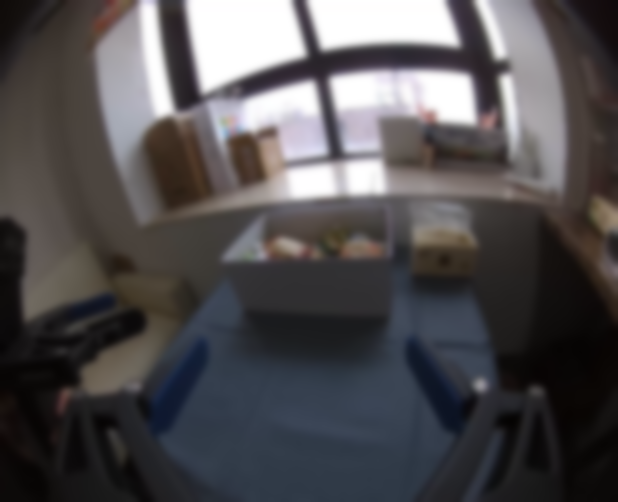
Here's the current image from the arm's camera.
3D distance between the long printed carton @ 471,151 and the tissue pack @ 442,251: 508 mm.
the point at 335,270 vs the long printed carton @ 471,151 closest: The point at 335,270.
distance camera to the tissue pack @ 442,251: 394 mm.
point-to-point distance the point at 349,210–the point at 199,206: 580 mm.
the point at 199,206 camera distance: 800 mm.
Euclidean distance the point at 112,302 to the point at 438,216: 528 mm.
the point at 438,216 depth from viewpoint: 403 mm.
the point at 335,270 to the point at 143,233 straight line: 908 mm.
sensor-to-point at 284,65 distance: 789 mm.
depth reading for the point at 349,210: 503 mm.
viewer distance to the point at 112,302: 187 mm.
